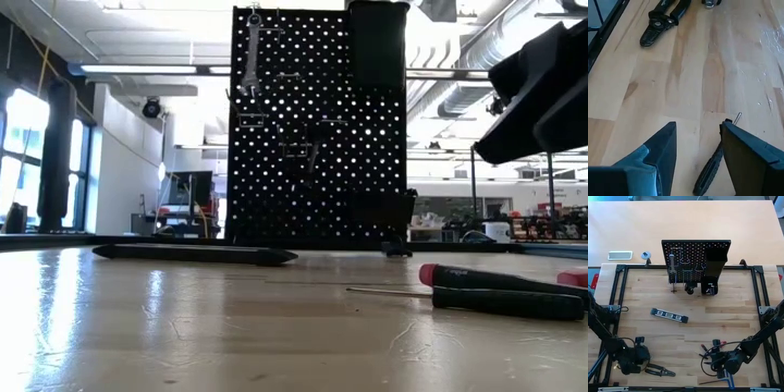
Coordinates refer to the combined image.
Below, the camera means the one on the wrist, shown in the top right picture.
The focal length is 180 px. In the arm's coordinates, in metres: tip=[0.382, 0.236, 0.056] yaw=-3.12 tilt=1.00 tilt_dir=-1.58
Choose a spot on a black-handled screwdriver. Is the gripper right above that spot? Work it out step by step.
Black-handled screwdriver: pixel (710, 166)
Going straight down, the gripper lands at: (692, 161)
Gap right in the picture: about 0.015 m
Gap up in the picture: about -0.006 m
Picture right, in the arm's axes = (cos(yaw), sin(yaw)) = (cos(-3.12), sin(-3.12)) = (-1.000, -0.022)
Picture up, in the arm's axes = (-sin(yaw), cos(yaw)) = (0.022, -1.000)
Move = gap right * picture right + gap up * picture up = 0.015 * (-1.000, -0.022) + (-0.006) * (0.022, -1.000) = (-0.015, 0.006) m
Goal = tip + move = (0.382, 0.236) + (-0.015, 0.006) = (0.367, 0.242) m
Distance to move = sqrt((-0.015)^2 + 0.006^2) = 0.016 m
Lined up (within 0.02 m)? 0.016 < 0.02, so yes
